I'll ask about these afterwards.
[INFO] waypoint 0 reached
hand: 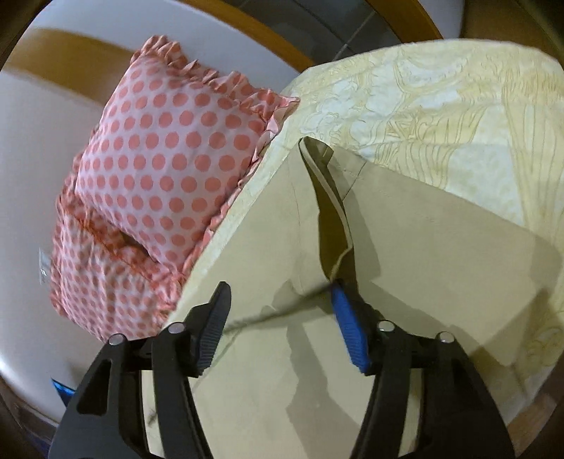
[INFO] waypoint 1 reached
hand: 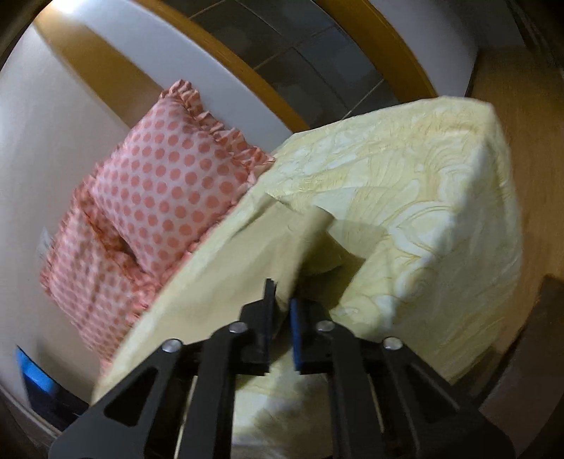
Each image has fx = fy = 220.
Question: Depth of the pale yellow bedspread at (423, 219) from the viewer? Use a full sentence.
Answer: From the lens, the pale yellow bedspread at (423, 219) is about 93 millimeters away.

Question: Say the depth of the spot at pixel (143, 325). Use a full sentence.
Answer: The distance between the lens and the spot at pixel (143, 325) is 376 millimeters.

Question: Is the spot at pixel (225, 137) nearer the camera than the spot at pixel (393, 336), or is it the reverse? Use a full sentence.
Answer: In this photo, of the spot at pixel (225, 137) and the spot at pixel (393, 336), the one closer to the camera is the spot at pixel (393, 336).

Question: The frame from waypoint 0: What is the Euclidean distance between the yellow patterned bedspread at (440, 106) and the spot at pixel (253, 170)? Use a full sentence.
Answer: The distance from the yellow patterned bedspread at (440, 106) to the spot at pixel (253, 170) is 275 millimeters.

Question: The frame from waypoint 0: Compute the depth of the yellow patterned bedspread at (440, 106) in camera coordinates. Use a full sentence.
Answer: The camera is separated from the yellow patterned bedspread at (440, 106) by 103 millimeters.

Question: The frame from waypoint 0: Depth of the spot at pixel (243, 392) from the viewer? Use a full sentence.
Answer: Looking through the camera, the spot at pixel (243, 392) is about 142 millimeters away.

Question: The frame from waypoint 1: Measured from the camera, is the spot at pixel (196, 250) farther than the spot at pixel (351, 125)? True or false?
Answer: true

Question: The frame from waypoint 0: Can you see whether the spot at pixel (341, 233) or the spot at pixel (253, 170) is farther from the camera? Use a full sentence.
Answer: Between the spot at pixel (341, 233) and the spot at pixel (253, 170), the one lying at greater depth is the spot at pixel (253, 170).

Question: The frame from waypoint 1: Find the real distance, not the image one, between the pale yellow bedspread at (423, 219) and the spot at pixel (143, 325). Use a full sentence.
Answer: The estimated distance from the spot at pixel (143, 325) to the pale yellow bedspread at (423, 219) is 518 millimeters.

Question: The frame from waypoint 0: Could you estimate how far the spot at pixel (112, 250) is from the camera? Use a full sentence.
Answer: From where the picture was taken, the spot at pixel (112, 250) is about 440 millimeters away.

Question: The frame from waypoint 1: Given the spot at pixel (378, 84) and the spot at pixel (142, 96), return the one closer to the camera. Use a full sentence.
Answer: Of the spot at pixel (378, 84) and the spot at pixel (142, 96), the shallower in depth is the spot at pixel (142, 96).

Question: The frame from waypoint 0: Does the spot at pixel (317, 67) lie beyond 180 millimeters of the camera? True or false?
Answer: true

